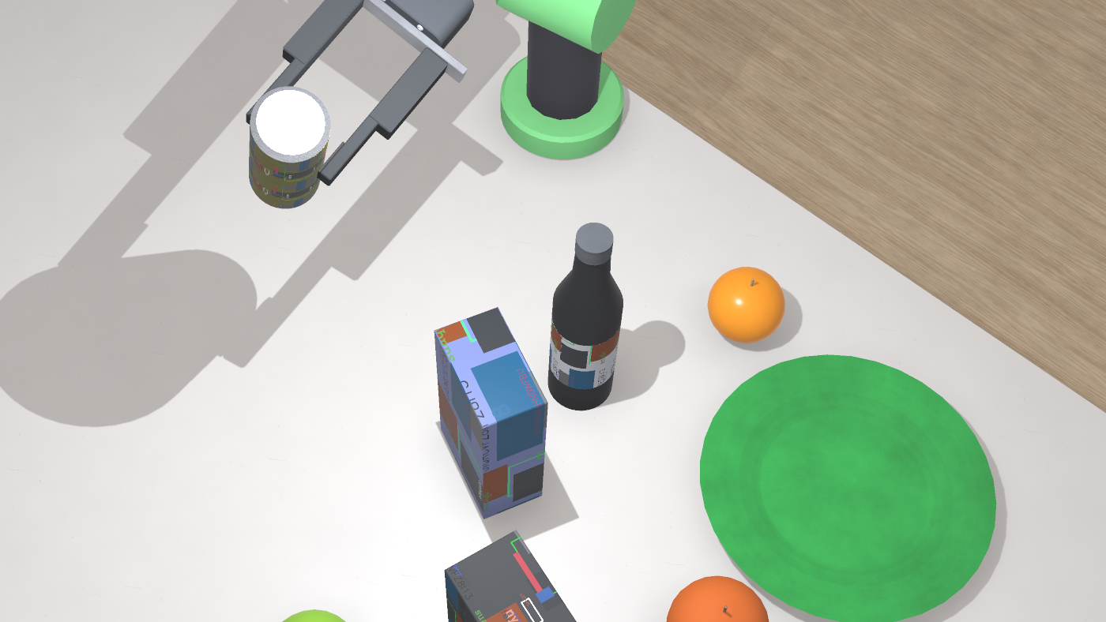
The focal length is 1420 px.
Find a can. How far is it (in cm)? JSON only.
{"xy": [287, 146], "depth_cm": 93.9}
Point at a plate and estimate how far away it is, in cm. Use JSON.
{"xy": [848, 488], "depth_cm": 126.4}
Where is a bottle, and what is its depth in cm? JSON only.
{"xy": [585, 324], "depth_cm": 118.0}
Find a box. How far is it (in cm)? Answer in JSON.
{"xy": [491, 411], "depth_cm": 110.4}
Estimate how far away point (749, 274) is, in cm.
131.1
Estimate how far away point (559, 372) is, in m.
1.259
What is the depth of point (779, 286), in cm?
131.7
